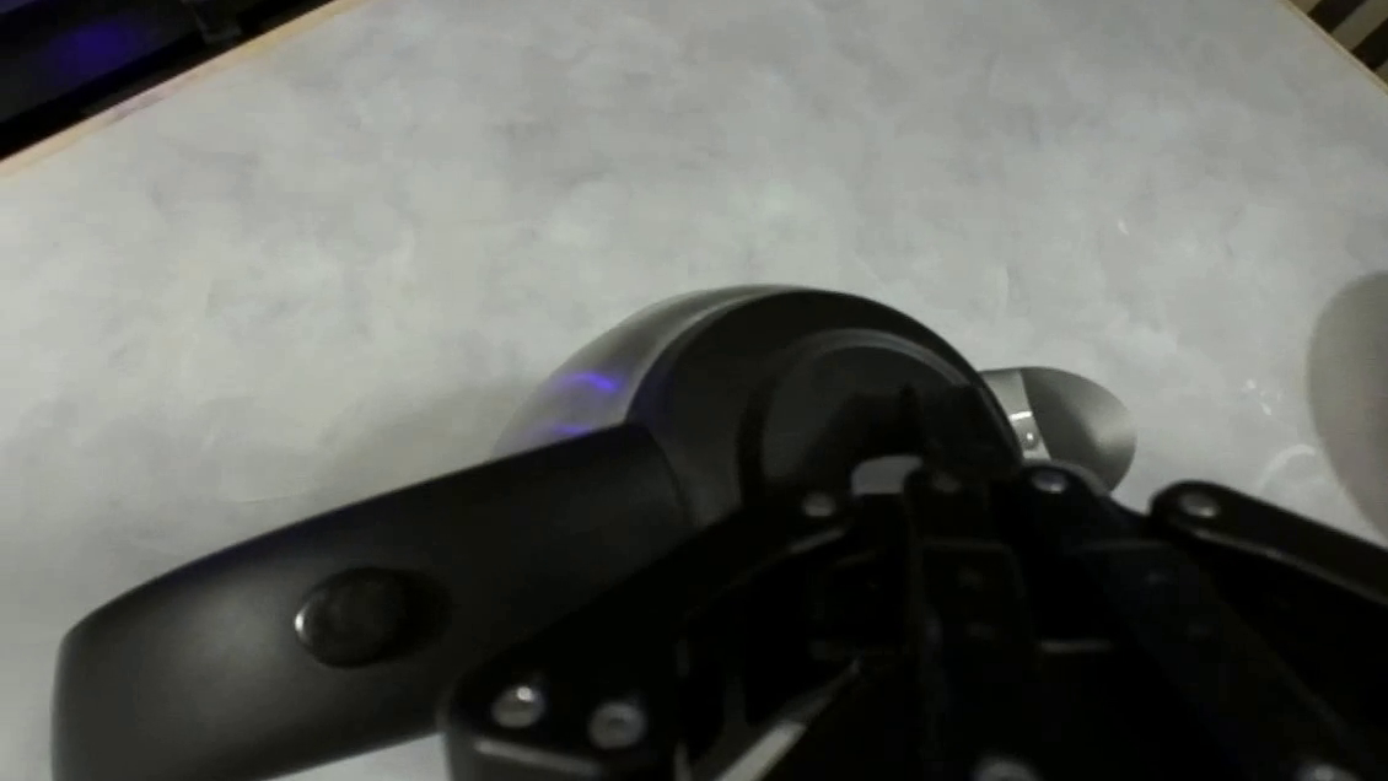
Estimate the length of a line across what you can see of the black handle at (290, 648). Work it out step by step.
Real span ≈ 11.1 cm
Opposite edges: (54, 724), (689, 522)
Span in the image = √((689 − 54)² + (724 − 522)²) = 666 px
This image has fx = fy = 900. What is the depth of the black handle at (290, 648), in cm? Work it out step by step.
Distance from the camera = focal length × real span / span in the image = 900 × 11.1 / 666 = 15.0 cm
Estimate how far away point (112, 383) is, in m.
0.356
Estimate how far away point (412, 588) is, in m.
0.142
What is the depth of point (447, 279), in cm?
40.3
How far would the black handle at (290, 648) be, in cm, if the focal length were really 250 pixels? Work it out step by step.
Distance from the camera = focal length × real span / span in the image = 250 × 11.1 / 666 = 4.2 cm
